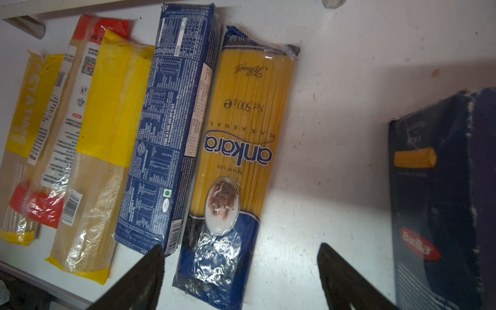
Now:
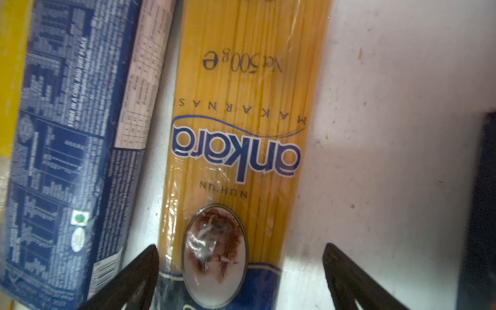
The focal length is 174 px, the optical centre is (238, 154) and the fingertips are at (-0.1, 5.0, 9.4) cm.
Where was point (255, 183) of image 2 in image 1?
[246, 166]
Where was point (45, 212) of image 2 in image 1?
[149, 190]
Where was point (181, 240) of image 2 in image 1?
[205, 197]
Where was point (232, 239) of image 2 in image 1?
[232, 196]
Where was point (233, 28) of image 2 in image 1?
[239, 89]
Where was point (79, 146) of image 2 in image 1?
[168, 155]
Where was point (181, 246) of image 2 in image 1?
[204, 200]
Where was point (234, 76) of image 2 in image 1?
[239, 112]
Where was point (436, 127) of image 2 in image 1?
[361, 133]
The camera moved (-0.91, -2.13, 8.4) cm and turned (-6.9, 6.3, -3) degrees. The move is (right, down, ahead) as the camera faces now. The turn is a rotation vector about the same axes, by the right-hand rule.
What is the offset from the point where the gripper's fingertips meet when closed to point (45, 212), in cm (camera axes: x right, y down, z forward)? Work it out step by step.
Match in image 1: (149, 190)
Lens distortion: small
With the camera's turn undone = (149, 190) rotated by (6.9, -6.3, 3) degrees = (124, 165)
Disparity in x = 124 - 45 = 79 px
Pixels from centre = 124 - 238 = -114 px
Depth = (focal length × move right - pixels from centre × move ahead) / disparity = (174 × (-0.91) - (-114) × 8.4) / 79 = (-158.34 - (-957.6)) / 79 = 799.26 / 79 = 10.1 cm
Right of the camera ≈ -11.2 cm
Down from the camera ≈ 3.2 cm
Offset = (right, down, depth) - fingertips = (-11.2, 3.2, 10.1) - (-0.1, 5.0, 9.4) = (-11.1, -1.8, 0.7) cm
Would closing now pinch that exact spot? no
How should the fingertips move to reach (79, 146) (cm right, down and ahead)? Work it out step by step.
Match in image 1: (168, 155)
Lens distortion: small
With the camera's turn undone = (168, 155) rotated by (6.9, -6.3, 3) degrees = (145, 129)
Disparity in x = 145 - 79 = 66 px
Pixels from centre = 145 - 238 = -93 px
Depth = (focal length × move right - pixels from centre × move ahead) / disparity = (174 × (-0.91) - (-93) × 8.4) / 66 = (-158.34 - (-781.2)) / 66 = 622.86 / 66 = 9.4 cm
Right of the camera = (x - centre x) × depth / focal length = (79 - 238) × 9.4 / 174 = -8.6 cm
Down from the camera = (y - centre y) × depth / focal length = (146 - 154) × 9.4 / 174 = -0.4 cm
Offset = (right, down, depth) - fingertips = (-8.6, -0.4, 9.4) - (-0.1, 5.0, 9.4) = (-8.5, -5.4, 0.0) cm
Would closing now pinch that exact spot? no
